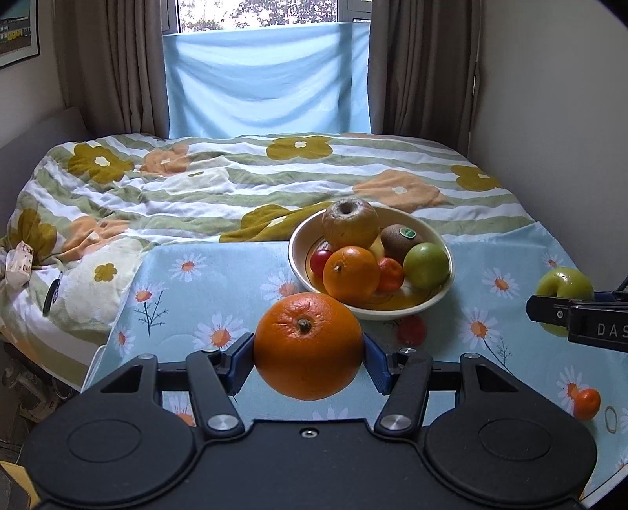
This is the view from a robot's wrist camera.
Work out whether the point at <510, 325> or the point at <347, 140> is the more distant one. The point at <347, 140>
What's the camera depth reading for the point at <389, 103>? 132.1 cm
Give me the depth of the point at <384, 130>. 144.4 cm
